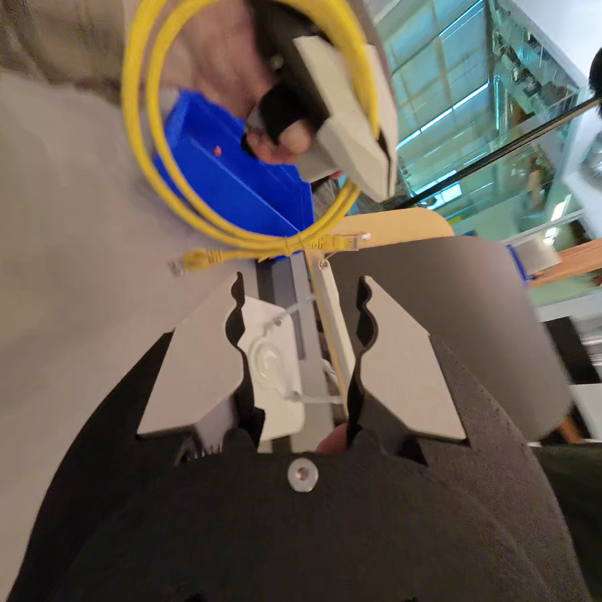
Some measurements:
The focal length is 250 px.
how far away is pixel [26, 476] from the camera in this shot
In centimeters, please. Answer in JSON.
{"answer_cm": 19.1}

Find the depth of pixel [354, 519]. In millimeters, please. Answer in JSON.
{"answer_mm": 44}

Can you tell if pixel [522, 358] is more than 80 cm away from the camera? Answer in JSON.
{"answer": false}

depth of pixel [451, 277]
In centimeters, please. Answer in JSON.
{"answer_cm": 36.7}

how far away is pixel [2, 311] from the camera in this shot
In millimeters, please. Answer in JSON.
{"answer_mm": 210}

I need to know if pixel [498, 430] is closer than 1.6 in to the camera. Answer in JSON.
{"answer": false}

